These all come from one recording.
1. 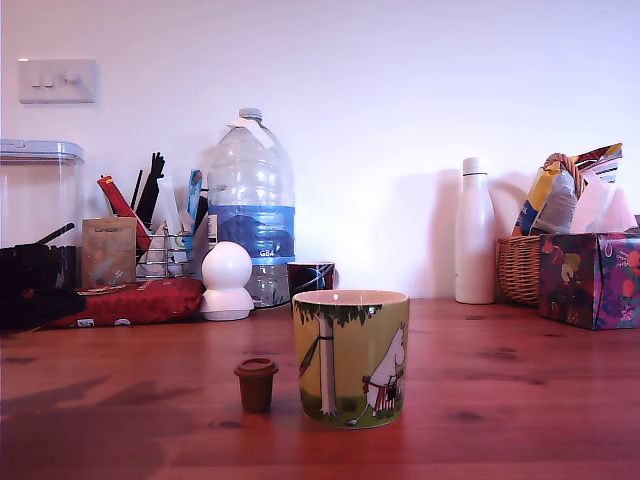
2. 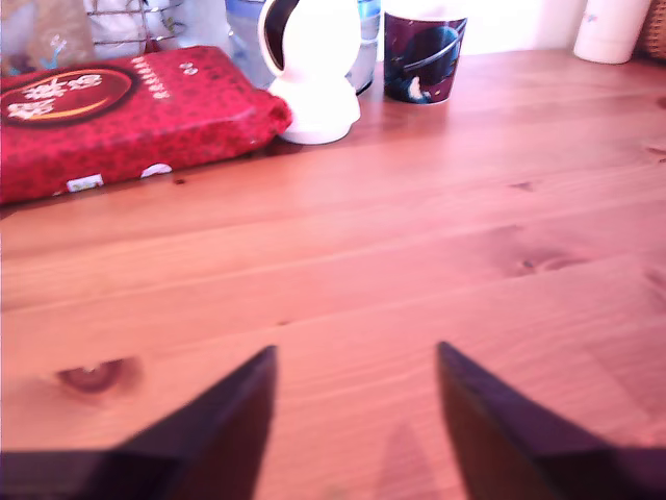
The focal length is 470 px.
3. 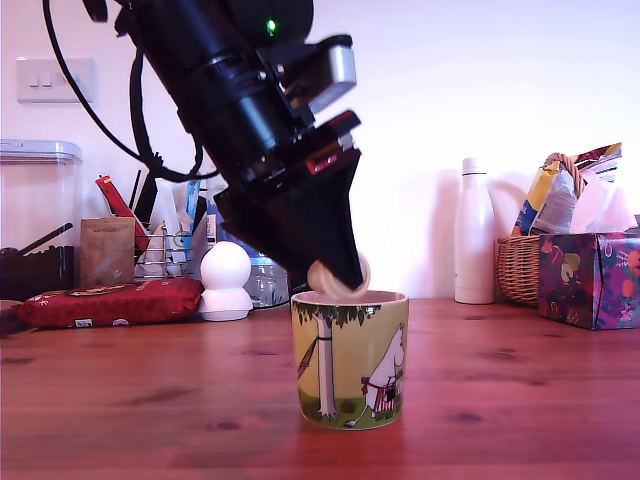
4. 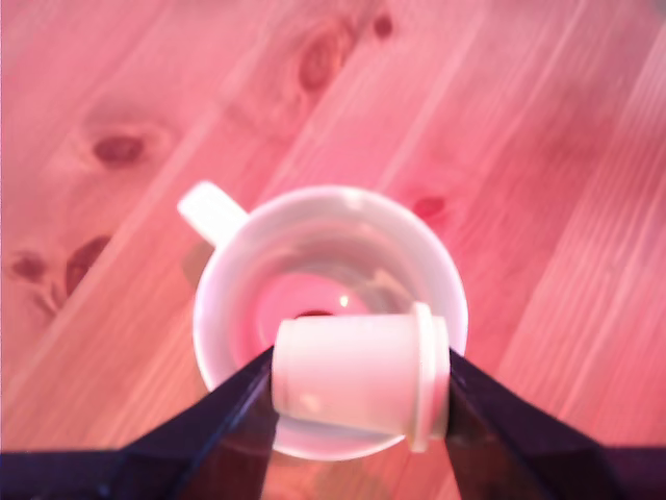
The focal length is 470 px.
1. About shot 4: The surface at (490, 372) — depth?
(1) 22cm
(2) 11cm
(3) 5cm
(1)
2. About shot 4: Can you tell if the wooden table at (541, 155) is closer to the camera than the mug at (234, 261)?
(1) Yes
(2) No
(2)
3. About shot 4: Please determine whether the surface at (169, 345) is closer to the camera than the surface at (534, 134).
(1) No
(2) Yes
(2)
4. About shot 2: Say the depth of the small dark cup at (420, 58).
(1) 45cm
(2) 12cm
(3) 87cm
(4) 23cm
(1)
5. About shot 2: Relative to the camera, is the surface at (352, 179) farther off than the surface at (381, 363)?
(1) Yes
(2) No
(1)
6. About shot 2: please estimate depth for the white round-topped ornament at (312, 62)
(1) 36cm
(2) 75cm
(1)
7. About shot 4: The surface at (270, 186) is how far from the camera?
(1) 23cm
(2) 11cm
(1)
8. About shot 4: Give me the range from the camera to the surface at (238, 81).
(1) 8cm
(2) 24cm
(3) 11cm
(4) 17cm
(2)
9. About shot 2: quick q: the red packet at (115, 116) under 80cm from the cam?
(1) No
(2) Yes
(2)
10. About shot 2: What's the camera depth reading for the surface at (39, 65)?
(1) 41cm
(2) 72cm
(1)
